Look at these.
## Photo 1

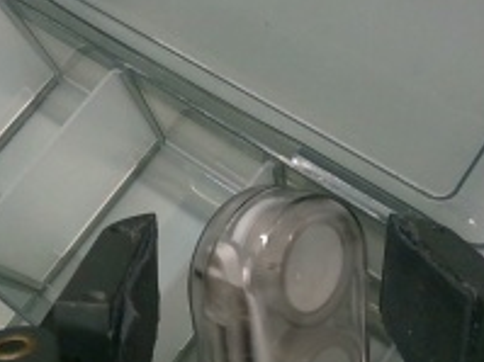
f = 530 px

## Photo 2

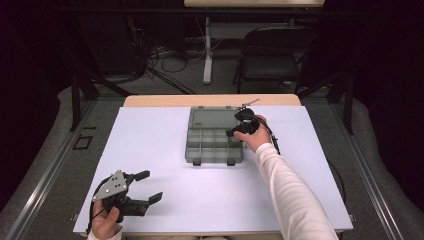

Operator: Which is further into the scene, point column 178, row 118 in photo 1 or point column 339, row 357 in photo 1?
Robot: I think point column 178, row 118 in photo 1.
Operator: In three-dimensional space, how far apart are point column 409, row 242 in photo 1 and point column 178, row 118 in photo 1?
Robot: I'd say 10.0 centimetres.
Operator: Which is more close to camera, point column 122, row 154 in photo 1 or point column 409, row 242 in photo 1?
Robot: Point column 409, row 242 in photo 1, by the look of it.
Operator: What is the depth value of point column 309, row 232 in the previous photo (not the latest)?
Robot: Close to 8.3 centimetres.
